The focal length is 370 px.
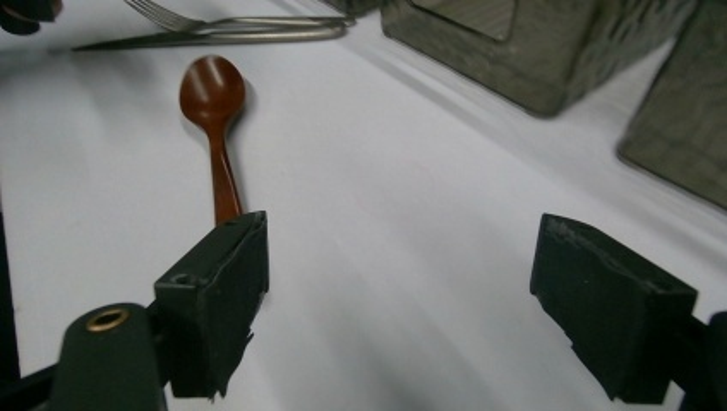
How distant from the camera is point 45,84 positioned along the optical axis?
0.930ft

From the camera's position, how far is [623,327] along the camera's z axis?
6.8 cm

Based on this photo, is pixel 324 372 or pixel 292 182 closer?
pixel 324 372

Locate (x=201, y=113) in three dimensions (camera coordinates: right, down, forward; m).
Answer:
(-0.094, -0.053, 0.216)

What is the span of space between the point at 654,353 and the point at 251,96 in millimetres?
241

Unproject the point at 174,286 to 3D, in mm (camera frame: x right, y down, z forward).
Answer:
(-31, 14, 62)

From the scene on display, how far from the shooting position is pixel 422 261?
155 millimetres

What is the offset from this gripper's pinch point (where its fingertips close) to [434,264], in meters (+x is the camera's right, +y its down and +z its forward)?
(0.021, 0.018, 0.041)

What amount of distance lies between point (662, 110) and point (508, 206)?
0.243 feet

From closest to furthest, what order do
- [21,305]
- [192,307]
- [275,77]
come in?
1. [192,307]
2. [21,305]
3. [275,77]

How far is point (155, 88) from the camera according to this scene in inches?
10.45

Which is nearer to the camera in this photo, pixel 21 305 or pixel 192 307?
pixel 192 307

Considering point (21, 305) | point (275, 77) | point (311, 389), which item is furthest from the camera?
point (275, 77)

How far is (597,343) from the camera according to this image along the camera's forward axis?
75 millimetres

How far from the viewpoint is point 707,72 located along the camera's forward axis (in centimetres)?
13.8

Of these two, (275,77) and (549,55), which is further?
(275,77)

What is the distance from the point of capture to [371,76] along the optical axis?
0.809ft

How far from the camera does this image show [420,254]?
15.7cm

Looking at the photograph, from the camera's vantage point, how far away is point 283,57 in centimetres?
27.3

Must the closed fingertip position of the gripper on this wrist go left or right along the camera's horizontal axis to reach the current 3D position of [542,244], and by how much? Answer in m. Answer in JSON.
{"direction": "right", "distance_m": 0.036}

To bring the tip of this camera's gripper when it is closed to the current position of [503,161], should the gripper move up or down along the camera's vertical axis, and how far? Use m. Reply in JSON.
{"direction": "up", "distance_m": 0.028}

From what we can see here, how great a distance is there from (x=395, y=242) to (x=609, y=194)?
99mm

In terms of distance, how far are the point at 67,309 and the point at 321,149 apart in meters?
0.137

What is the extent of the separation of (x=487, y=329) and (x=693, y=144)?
116 mm

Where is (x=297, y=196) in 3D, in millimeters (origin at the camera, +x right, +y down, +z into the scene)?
(-33, -5, 186)

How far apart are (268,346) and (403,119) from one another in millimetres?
141

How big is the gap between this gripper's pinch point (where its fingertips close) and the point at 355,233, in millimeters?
57
